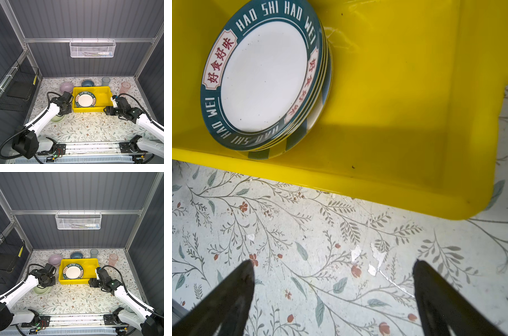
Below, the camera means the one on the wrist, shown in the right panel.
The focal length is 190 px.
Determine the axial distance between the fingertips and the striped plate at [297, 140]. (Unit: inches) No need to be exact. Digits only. 6
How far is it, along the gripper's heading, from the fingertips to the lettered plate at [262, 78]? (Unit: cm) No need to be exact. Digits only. 22
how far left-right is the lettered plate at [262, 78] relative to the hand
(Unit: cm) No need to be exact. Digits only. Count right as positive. -10
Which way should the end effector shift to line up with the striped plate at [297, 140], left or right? left
